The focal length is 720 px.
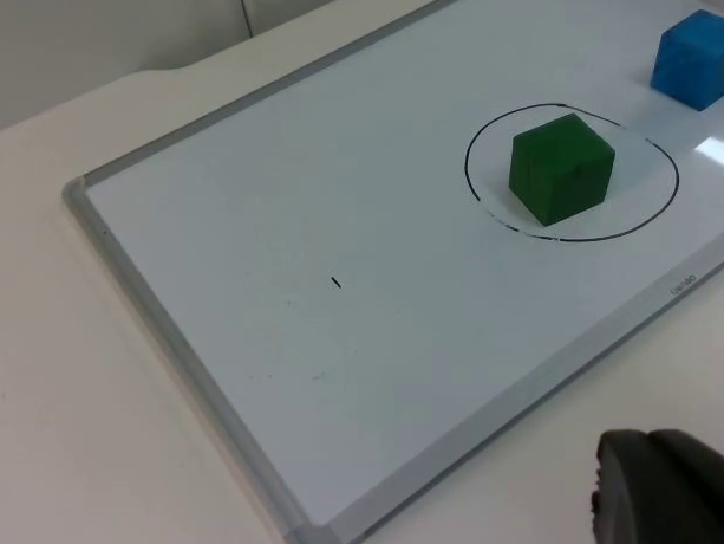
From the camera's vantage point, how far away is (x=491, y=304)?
478 mm

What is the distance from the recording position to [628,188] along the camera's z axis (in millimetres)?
533

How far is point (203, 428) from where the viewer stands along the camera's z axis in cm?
44.3

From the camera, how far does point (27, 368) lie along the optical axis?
1.608ft

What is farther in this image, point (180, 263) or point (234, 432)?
point (180, 263)

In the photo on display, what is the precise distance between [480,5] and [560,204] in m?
0.30

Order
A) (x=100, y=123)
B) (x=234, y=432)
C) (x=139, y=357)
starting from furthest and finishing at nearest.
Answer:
(x=100, y=123)
(x=139, y=357)
(x=234, y=432)

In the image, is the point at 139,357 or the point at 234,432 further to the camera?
the point at 139,357

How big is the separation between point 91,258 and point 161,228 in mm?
56

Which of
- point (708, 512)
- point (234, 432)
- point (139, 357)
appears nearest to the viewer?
point (708, 512)

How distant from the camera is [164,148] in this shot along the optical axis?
62.8 cm

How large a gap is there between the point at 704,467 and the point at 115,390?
1.394 ft

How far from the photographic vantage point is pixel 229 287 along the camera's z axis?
51.4 cm

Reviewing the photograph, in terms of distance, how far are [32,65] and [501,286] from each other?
1.561 ft

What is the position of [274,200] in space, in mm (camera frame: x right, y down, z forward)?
(-69, -56, 569)

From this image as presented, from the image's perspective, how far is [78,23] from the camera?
0.67 metres

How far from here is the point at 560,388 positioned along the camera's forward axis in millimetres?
434

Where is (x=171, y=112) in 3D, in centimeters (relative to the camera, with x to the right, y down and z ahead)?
(-17.3, -14.5, 66.7)

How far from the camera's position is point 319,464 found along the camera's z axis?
1.368ft

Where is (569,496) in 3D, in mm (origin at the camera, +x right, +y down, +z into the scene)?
(112, 121, 391)

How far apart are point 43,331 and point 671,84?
1.681 feet

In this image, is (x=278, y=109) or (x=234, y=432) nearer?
(x=234, y=432)

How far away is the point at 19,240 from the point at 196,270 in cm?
15.7
